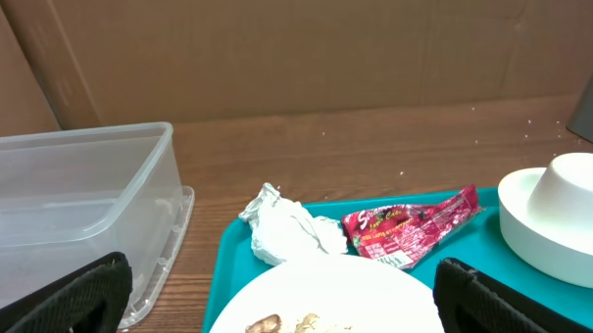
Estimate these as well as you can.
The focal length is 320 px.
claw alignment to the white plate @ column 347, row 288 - 0.051 m right / 0.135 m down.
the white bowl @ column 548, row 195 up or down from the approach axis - Down.
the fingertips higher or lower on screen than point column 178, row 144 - Lower.
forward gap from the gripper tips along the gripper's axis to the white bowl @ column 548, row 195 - 0.145 m.
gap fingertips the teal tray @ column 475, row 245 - 0.278 m.
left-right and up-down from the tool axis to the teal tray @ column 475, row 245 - 0.182 m right / 0.134 m down.
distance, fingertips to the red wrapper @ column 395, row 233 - 0.236 m.
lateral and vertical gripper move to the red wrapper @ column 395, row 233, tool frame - 0.106 m right / 0.126 m down.
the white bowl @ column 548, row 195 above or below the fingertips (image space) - Above.
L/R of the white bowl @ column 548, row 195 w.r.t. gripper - Right.
